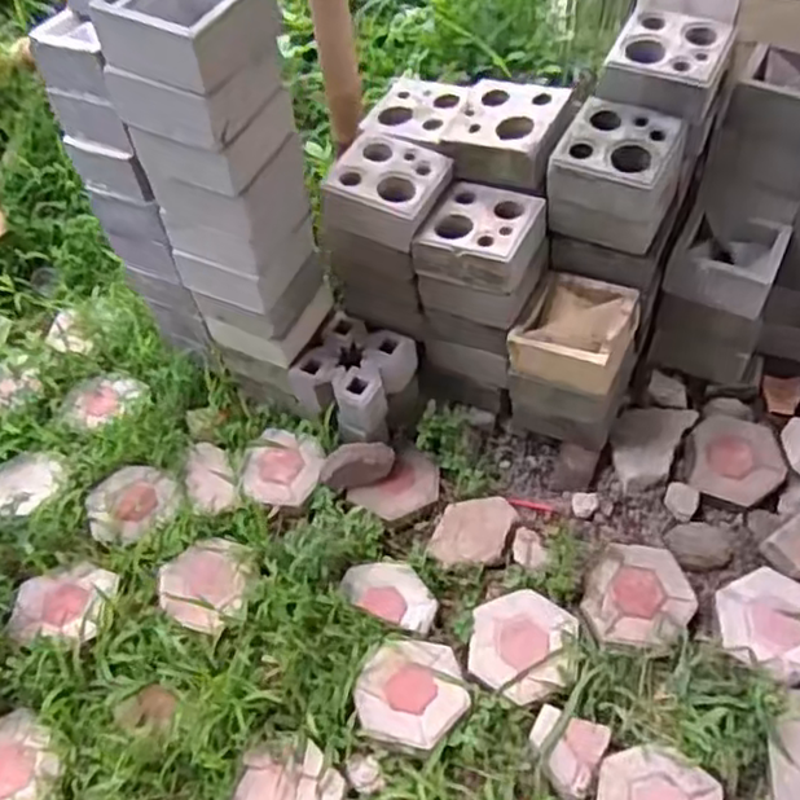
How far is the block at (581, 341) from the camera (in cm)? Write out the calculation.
Opposite edges: (509, 331), (623, 362)
Real span ≈ 23.3 cm
Span in pixels = sqrt((623 - 509)^2 + (362 - 331)^2) = 118 px
Focal length ≈ 820 px
Depth = focal length * real span / span in pixels = 820 * 23.3 / 118 = 161.9 cm
